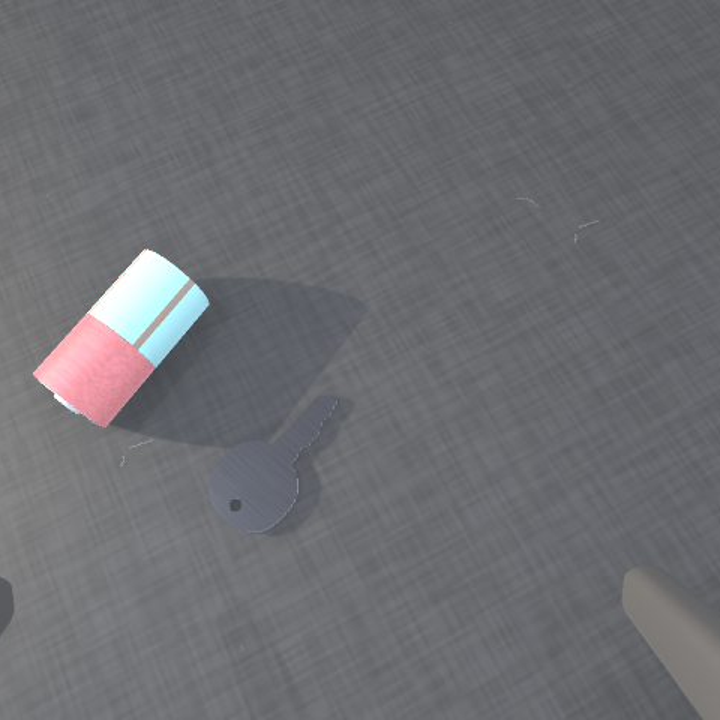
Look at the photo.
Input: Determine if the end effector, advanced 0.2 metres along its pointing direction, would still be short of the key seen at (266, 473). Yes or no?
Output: No
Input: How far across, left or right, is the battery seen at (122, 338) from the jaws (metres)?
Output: 0.056 metres left.
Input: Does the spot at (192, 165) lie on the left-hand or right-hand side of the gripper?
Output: The answer is left.
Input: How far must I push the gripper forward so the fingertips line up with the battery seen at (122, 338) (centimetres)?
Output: 8.3 centimetres along the approach axis.
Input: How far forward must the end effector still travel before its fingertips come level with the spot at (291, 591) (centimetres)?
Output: Something like 6.7 centimetres.
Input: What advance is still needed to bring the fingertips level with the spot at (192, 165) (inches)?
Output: 5.6 inches.
